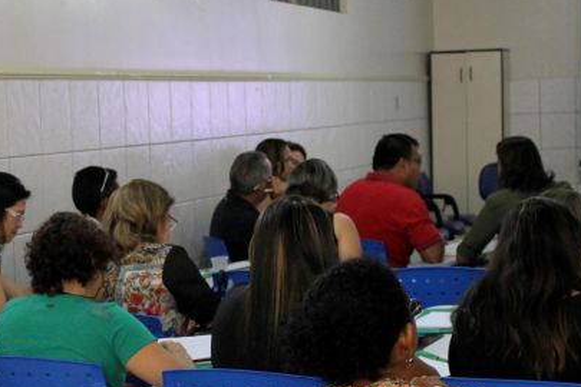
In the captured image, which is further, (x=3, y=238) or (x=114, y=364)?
(x=3, y=238)

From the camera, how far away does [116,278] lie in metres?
4.77

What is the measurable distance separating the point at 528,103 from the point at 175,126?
5991mm

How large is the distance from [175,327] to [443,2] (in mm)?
8616

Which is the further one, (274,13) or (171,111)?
(274,13)

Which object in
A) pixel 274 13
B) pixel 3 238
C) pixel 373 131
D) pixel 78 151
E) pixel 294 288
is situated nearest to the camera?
pixel 294 288

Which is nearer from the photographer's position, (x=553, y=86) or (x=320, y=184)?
(x=320, y=184)

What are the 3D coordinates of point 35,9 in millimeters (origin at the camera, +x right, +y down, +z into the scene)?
(-1188, -856, 6096)

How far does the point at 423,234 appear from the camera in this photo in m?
6.53

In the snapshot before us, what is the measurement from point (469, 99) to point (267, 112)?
436 cm

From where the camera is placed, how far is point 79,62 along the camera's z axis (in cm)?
645

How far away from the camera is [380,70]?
36.6ft

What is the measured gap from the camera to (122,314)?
11.9 ft

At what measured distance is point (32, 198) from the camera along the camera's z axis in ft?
19.8

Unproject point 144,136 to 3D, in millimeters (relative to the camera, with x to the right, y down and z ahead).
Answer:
(-792, -306, 7047)

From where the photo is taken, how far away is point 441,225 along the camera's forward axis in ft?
32.5

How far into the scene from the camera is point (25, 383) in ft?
11.0

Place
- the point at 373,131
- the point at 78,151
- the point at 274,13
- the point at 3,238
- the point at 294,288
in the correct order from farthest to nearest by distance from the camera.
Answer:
the point at 373,131 > the point at 274,13 > the point at 78,151 > the point at 3,238 > the point at 294,288

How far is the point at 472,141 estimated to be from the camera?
12.5 meters

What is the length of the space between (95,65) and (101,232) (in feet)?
10.1

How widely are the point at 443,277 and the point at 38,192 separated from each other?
6.62 ft

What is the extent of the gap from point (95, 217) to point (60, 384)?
8.70 feet

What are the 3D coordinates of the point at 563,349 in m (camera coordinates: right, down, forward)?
(0.65, 0.37, 3.07)
